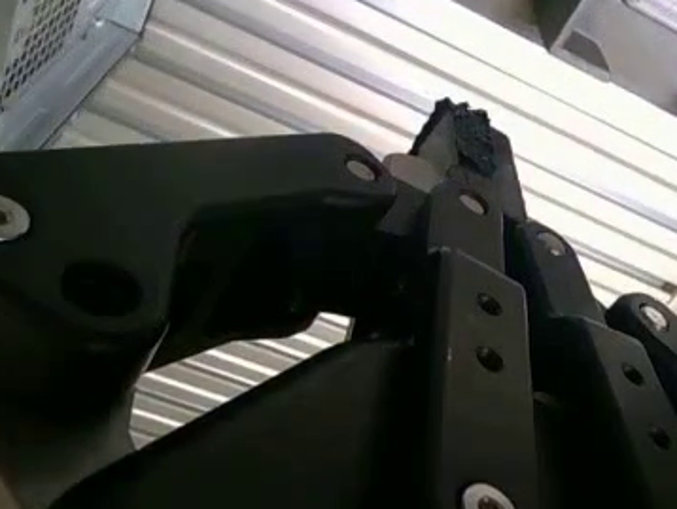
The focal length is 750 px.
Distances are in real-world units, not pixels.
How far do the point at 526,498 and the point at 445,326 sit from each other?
2.2 centimetres

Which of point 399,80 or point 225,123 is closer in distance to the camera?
point 399,80

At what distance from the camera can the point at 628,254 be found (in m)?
0.431

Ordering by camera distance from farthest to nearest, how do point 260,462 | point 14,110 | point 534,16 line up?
point 534,16 > point 14,110 > point 260,462

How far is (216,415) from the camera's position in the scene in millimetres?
73

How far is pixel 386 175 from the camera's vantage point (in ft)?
0.365

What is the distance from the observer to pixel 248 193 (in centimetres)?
9.3

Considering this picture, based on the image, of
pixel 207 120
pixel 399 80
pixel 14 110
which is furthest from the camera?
pixel 207 120

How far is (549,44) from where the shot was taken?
0.315 meters

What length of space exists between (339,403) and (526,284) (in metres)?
0.045

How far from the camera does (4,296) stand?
6.8 centimetres

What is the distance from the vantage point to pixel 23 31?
0.207 meters

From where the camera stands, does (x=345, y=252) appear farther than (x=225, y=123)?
No

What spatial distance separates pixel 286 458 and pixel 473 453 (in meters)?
0.017

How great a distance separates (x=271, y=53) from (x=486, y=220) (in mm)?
283

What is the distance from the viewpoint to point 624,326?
107 mm

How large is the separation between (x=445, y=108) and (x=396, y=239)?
0.055 m

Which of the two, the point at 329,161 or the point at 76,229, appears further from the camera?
the point at 329,161

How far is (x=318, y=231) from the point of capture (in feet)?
0.335

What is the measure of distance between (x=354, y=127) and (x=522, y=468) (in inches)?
13.25

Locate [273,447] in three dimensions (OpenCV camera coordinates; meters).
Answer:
(-0.006, 0.017, 0.071)

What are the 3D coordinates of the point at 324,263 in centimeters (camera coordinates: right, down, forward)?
(-0.2, 0.1, 10.7)

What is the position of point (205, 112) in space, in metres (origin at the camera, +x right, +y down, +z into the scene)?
(-0.069, -0.075, 0.399)
